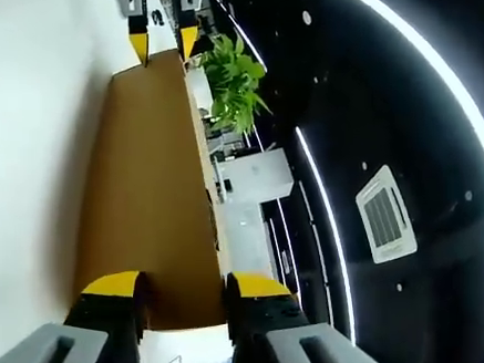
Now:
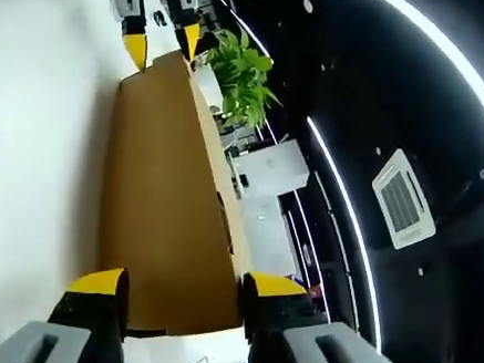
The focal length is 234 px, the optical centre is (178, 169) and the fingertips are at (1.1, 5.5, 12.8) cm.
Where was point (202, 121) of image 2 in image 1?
[194, 119]
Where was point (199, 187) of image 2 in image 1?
[188, 184]
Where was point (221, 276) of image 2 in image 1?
[206, 274]
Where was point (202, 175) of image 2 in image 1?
[191, 172]
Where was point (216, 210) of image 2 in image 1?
[204, 208]
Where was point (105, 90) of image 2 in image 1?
[97, 84]
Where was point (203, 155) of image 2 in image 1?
[194, 152]
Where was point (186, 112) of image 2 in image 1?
[180, 108]
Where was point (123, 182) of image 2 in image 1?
[105, 177]
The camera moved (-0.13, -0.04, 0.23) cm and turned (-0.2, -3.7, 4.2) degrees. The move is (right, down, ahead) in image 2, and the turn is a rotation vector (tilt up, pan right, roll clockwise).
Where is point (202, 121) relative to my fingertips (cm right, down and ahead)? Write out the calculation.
In image 1: (194, 119)
Lens distortion: small
Without the rotation = (194, 119) rotated by (0.2, 3.7, -4.2) degrees = (206, 116)
Parallax in y = 116 − 121 = -5 px, too small to triangulate
Estimated depth ≈ 19.2 cm
Right of the camera = (x − centre x) × depth ÷ focal length = (202 − 178) × 19.2 ÷ 234 = 2.0 cm
Down from the camera = (y − centre y) × depth ÷ focal length = (121 − 169) × 19.2 ÷ 234 = -3.9 cm
From the fingertips = (right, down, depth) − fingertips = (2.0, -3.9, 19.2) − (1.1, 5.5, 12.8) = (0.9, -9.4, 6.4) cm
Between the fingers? no
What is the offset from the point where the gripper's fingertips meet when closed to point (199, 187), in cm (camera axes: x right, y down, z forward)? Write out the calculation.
In image 1: (188, 184)
Lens distortion: small
Without the rotation = (188, 184) rotated by (0.2, 3.7, -4.2) degrees = (204, 182)
Parallax in x = 204 − 199 = 5 px, too small to triangulate
Estimated depth ≈ 14.9 cm
Right of the camera = (x − centre x) × depth ÷ focal length = (199 − 178) × 14.9 ÷ 234 = 1.3 cm
Down from the camera = (y − centre y) × depth ÷ focal length = (187 − 169) × 14.9 ÷ 234 = 1.1 cm
From the fingertips = (right, down, depth) − fingertips = (1.3, 1.1, 14.9) − (1.1, 5.5, 12.8) = (0.2, -4.4, 2.1) cm
Between the fingers? no
